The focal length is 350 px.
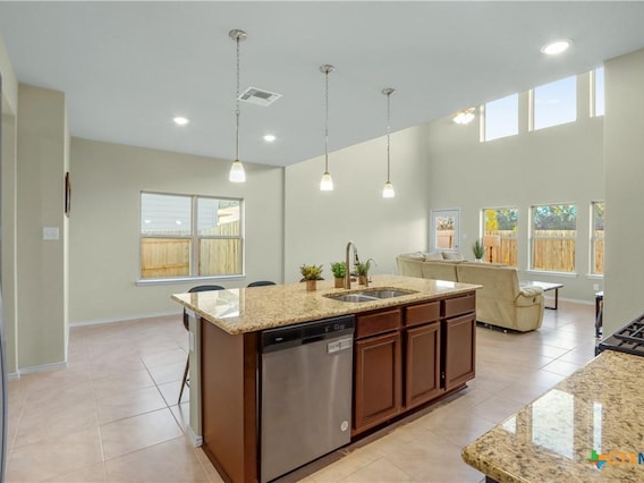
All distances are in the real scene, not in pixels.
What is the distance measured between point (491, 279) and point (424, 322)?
266 centimetres

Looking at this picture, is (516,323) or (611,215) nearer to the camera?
(611,215)

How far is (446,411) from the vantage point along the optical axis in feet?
8.75

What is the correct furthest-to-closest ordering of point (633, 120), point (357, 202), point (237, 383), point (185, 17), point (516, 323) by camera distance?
point (357, 202) > point (516, 323) > point (633, 120) > point (185, 17) > point (237, 383)

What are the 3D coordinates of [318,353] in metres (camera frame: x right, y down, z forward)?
(-0.02, 0.62, 1.93)

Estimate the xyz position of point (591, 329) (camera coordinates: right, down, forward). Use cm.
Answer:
(371, 121, 483)

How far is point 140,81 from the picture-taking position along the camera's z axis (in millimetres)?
3137

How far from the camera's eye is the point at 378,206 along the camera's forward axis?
335 inches

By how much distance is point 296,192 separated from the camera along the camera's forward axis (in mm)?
7049

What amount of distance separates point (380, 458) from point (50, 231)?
3493mm

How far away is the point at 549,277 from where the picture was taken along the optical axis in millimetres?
7353

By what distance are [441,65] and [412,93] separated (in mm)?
576

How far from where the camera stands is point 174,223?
5.84 m

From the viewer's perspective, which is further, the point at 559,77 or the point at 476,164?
the point at 476,164

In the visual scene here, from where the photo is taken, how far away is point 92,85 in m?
3.22

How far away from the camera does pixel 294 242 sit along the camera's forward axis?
7.03m

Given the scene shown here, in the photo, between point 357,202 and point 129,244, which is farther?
point 357,202

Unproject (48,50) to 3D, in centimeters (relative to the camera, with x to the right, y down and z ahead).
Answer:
(-206, -144, 262)

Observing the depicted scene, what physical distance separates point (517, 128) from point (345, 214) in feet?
14.2

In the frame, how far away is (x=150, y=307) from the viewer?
554 centimetres

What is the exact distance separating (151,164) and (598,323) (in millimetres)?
6554

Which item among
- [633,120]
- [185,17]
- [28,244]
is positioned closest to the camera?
[185,17]

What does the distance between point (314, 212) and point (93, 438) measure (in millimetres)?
5568
